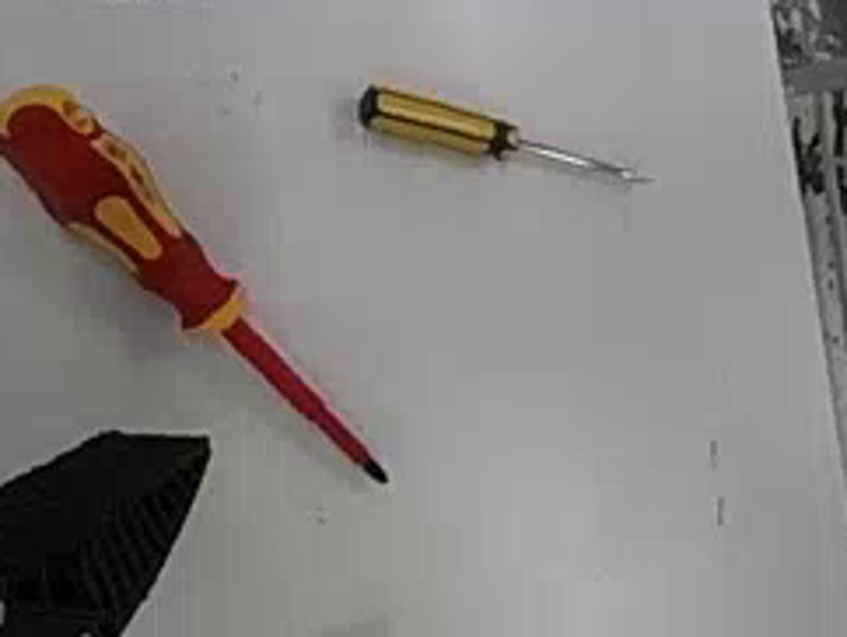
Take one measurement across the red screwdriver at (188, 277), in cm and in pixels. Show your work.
True size ≈ 19.8 cm
Endpoints: (8, 97), (387, 476)
Size in pixels = sqrt((387 - 8)^2 + (476 - 97)^2) = 536 px
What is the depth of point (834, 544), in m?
0.526
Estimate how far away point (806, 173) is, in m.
1.889
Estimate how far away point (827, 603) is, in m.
0.518
